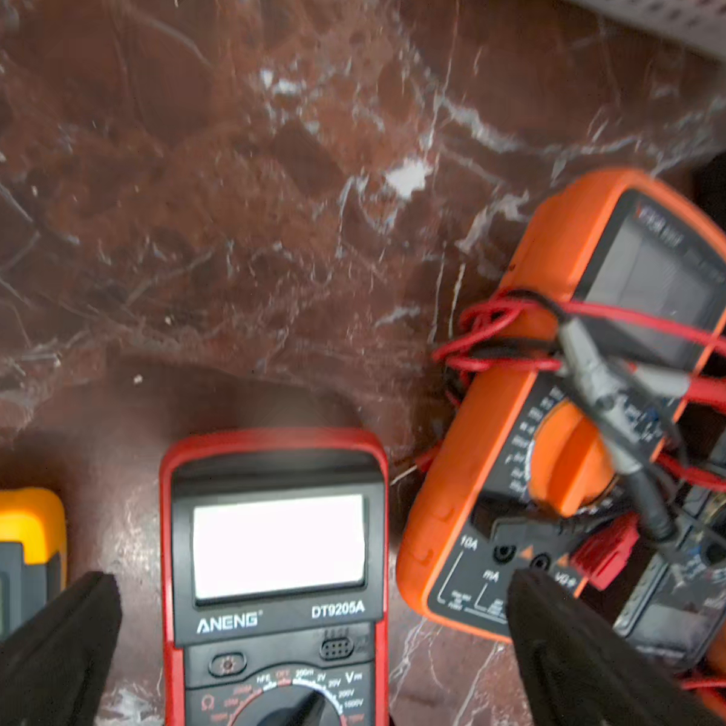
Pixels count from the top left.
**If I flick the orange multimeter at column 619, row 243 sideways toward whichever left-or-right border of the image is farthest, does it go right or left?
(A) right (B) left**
(B)

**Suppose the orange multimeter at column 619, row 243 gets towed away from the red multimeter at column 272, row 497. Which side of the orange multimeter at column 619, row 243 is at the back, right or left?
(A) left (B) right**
(A)

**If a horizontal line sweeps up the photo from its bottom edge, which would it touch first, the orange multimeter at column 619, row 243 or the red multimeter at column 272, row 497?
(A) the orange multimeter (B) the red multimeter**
(B)

